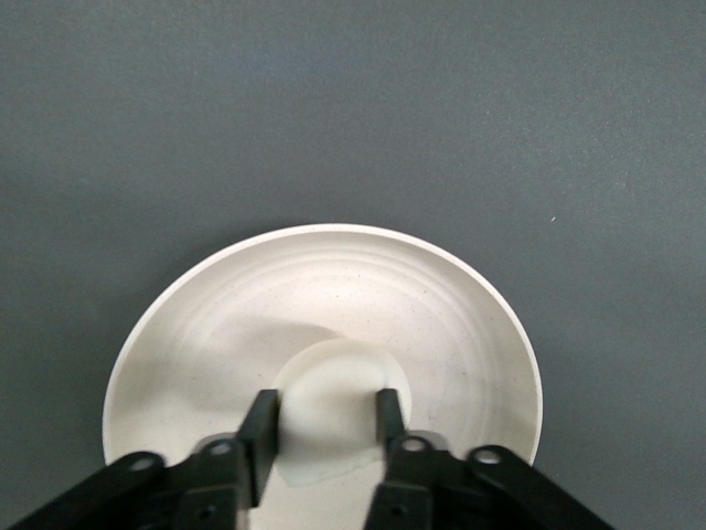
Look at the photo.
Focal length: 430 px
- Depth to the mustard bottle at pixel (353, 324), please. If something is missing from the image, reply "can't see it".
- can't see it
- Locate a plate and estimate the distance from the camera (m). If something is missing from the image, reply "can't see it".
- (222, 320), 0.191 meters
